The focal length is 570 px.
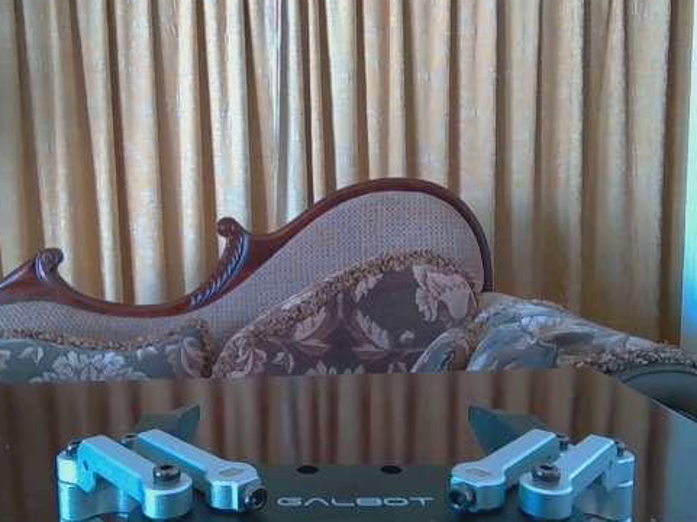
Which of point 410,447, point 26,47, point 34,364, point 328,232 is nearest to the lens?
point 410,447

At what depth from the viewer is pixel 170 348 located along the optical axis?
151.6 cm

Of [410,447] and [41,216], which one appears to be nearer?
[410,447]

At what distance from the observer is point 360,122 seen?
2.324 m

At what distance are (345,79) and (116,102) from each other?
0.909m

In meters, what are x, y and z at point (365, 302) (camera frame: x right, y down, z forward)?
(0.044, 0.109, 1.504)

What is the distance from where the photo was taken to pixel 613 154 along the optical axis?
7.903 ft

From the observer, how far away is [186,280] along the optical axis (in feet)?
7.481

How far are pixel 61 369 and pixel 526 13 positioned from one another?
213.1 cm

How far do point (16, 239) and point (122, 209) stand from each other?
1.489 feet

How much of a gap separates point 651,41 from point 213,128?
1774 millimetres

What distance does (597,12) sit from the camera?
7.781 ft

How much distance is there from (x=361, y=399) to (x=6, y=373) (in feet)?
4.159

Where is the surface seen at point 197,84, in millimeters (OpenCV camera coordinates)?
(-590, -689, 2208)

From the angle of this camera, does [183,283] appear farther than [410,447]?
Yes

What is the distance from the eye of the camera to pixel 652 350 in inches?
38.26

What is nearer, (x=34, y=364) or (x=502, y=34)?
(x=34, y=364)

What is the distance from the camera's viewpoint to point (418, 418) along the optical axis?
47.0 cm

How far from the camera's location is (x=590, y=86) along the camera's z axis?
7.808ft

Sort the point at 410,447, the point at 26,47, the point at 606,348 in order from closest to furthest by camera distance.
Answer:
the point at 410,447 < the point at 606,348 < the point at 26,47

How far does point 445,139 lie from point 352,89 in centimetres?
42.6

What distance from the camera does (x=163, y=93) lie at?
2.206 meters

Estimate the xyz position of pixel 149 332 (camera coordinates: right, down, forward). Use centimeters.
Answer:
(-58.1, 21.0, 161.8)
